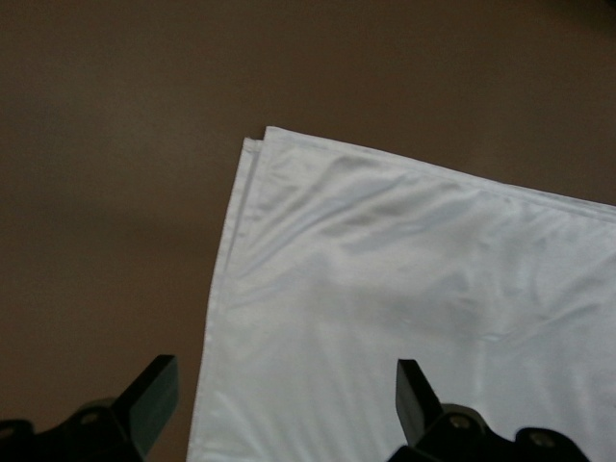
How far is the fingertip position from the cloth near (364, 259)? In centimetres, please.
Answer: 21.4
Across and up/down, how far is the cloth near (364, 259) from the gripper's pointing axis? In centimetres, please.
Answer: right: 6.2, up: 2.1
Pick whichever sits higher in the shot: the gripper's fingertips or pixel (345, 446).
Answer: the gripper's fingertips
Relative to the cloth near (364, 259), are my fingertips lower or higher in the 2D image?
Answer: lower
